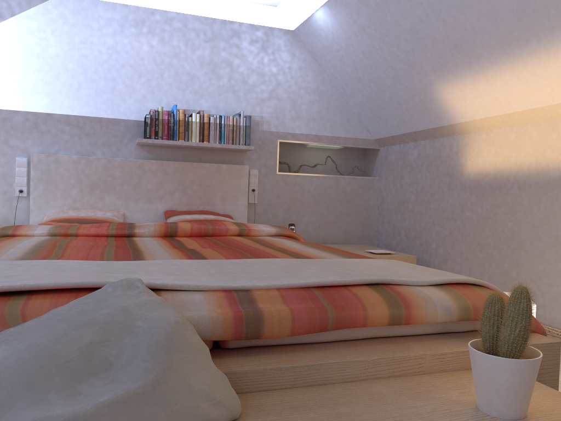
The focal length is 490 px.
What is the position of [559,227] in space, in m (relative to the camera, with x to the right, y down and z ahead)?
(1.58, 0.10, 2.75)

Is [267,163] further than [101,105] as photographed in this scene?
Yes

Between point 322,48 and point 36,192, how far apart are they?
254 centimetres

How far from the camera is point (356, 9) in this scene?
343 centimetres

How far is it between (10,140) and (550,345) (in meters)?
3.64

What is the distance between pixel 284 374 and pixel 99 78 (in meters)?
3.32

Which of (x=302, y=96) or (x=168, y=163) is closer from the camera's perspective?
(x=168, y=163)

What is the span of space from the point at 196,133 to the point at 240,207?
2.32ft

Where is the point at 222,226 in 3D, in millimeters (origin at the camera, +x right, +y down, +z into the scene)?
(-364, 97, 3030)

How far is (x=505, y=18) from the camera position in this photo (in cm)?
257

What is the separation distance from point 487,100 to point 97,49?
2.86 m

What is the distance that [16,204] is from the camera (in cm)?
361

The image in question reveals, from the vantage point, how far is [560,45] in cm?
244

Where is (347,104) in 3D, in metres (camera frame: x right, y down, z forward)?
(0.62, -0.97, 4.48)

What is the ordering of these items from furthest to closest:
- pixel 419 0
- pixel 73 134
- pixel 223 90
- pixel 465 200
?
pixel 223 90 > pixel 73 134 > pixel 465 200 > pixel 419 0

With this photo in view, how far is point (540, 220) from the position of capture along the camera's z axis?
2.88 m

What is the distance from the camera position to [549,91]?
2683mm

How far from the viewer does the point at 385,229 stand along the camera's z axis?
14.7 feet

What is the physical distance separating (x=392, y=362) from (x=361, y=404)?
194mm

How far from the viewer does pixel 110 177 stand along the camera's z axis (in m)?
3.72

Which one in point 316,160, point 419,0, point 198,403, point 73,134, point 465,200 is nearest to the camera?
point 198,403

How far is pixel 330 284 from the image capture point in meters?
1.37
